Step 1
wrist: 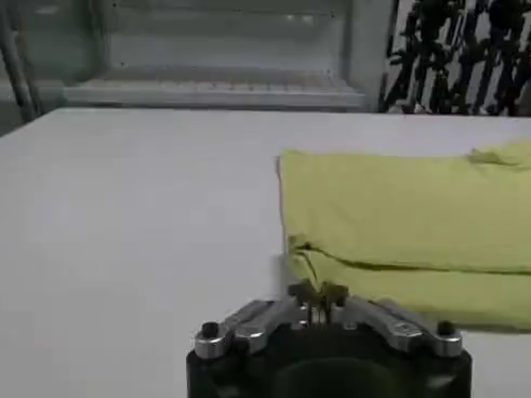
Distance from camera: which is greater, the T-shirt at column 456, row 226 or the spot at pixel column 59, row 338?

the T-shirt at column 456, row 226

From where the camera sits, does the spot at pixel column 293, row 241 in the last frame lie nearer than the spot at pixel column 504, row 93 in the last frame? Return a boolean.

true

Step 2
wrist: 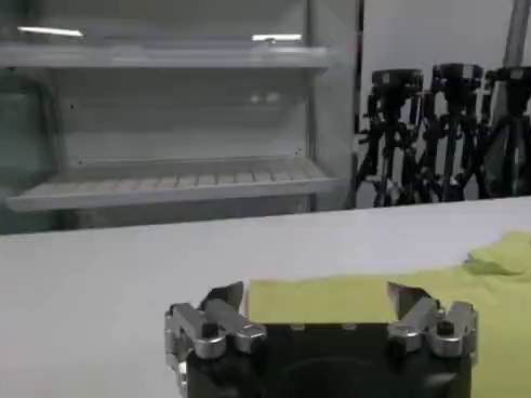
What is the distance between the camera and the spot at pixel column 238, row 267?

approx. 17.7in

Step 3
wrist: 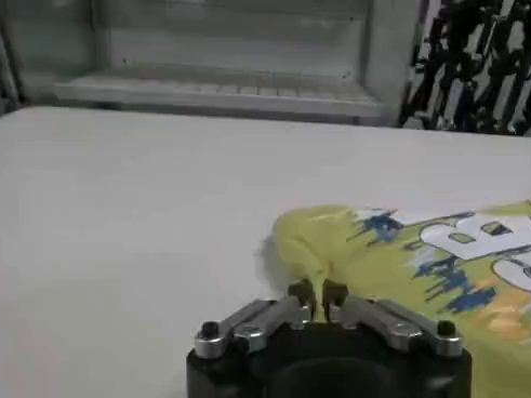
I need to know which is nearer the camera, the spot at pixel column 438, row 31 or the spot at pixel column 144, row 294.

the spot at pixel column 144, row 294

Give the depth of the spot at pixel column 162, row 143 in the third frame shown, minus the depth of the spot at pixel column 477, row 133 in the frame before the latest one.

-37.7in

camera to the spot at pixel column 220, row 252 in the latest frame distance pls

approx. 10.6in

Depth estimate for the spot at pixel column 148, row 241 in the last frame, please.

approx. 11.0in

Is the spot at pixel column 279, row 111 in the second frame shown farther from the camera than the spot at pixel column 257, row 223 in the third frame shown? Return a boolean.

true

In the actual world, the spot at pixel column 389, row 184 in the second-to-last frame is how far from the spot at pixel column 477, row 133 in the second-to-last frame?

approx. 21.9in

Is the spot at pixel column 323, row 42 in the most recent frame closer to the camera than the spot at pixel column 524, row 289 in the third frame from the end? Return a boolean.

false

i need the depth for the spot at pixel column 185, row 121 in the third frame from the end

approx. 24.1in

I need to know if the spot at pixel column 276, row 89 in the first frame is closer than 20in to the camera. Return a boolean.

false

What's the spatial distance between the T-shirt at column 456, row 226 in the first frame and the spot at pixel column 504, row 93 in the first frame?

approx. 53.0in

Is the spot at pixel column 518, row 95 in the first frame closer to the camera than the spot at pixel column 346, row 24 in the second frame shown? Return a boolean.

false

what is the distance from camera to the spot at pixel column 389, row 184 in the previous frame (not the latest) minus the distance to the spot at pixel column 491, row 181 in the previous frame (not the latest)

approx. -9.2in

